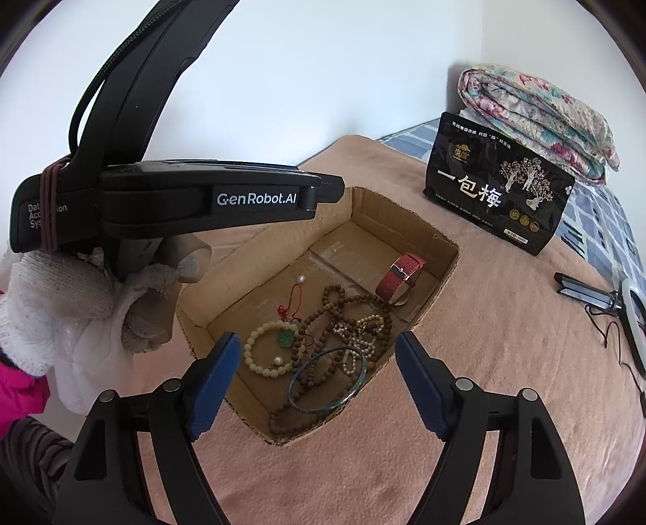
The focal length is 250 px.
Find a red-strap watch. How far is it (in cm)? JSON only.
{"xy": [400, 277], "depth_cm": 22.0}
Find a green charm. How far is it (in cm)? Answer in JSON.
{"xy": [286, 338], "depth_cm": 23.9}
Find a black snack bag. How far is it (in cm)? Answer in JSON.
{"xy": [497, 190], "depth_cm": 29.2}
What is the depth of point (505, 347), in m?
0.217
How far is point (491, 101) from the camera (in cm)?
61.0
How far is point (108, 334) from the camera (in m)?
0.084
